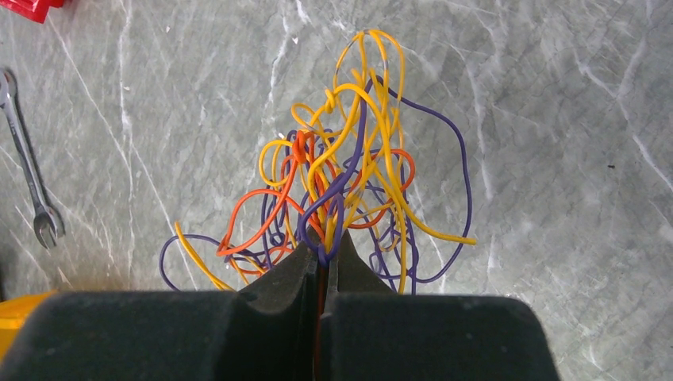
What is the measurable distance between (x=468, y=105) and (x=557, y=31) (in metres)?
0.059

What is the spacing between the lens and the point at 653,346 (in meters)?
0.187

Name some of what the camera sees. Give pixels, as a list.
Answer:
- tangled cables (349, 175)

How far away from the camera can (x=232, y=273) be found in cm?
30.6

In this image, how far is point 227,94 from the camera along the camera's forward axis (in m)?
0.286

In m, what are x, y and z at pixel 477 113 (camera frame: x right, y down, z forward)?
(0.082, -0.046, 0.210)

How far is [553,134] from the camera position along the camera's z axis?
0.195 meters

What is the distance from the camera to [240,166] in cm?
28.9

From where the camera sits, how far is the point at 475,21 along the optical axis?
0.204 metres

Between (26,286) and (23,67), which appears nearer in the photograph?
(23,67)

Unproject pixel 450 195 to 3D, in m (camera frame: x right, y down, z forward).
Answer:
(0.069, 0.004, 0.222)

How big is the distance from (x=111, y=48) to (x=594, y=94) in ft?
1.334

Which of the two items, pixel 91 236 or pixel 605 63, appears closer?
pixel 605 63

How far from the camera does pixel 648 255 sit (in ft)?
0.602

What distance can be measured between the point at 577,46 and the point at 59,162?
1.661ft

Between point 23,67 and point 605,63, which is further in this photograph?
point 23,67

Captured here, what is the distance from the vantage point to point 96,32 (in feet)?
1.130

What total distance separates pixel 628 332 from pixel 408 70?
0.199m
